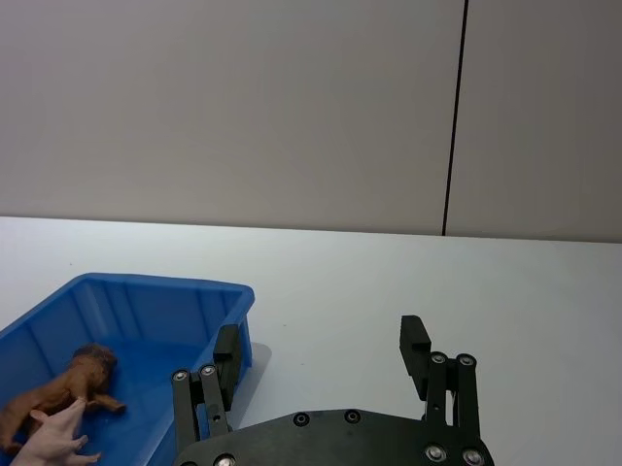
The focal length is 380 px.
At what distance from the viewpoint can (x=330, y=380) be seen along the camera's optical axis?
319mm

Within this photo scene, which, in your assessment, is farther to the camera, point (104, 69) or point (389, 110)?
point (104, 69)

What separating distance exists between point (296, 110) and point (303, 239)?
17.8cm

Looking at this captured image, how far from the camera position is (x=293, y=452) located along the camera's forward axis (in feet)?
0.348

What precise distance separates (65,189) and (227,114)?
0.333 metres

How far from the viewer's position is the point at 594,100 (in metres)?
0.434

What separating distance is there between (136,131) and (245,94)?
0.601 feet

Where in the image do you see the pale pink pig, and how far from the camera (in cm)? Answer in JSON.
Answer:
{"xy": [57, 439], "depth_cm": 25.0}

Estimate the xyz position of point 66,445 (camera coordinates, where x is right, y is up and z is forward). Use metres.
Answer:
(-0.159, -0.139, 0.248)

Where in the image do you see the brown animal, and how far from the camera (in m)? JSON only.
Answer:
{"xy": [74, 378], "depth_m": 0.294}

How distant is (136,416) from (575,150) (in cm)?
54.7

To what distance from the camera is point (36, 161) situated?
0.629 meters

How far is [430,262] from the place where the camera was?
1.566 feet

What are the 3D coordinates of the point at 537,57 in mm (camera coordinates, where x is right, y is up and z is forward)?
(259, 199, 429)

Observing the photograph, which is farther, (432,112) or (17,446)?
(432,112)

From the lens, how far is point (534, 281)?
16.90 inches

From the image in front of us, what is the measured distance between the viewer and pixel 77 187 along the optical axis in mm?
639

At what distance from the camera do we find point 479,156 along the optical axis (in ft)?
1.612
